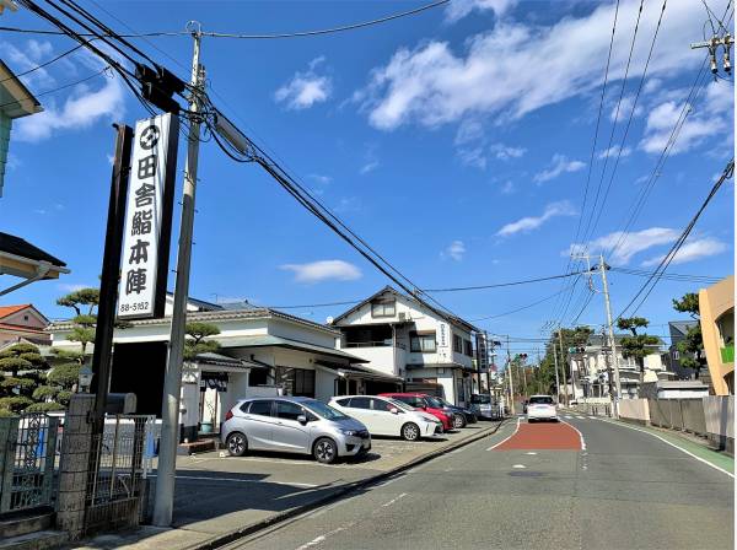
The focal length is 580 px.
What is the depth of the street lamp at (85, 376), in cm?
732.0
